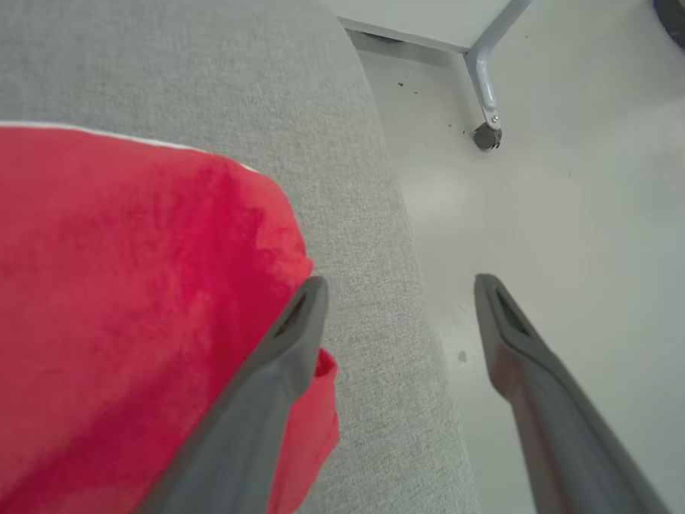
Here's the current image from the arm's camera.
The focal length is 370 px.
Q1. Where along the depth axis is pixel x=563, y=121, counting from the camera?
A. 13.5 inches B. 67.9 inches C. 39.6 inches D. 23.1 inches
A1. C

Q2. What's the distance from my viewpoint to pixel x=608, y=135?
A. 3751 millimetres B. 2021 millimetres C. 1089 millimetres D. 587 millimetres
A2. C

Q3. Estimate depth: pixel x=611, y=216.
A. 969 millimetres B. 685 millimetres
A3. A

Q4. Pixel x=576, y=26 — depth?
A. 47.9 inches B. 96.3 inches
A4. A

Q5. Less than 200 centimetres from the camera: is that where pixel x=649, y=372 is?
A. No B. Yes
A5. B

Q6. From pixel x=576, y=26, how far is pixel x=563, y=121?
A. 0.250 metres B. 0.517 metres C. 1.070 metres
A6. B

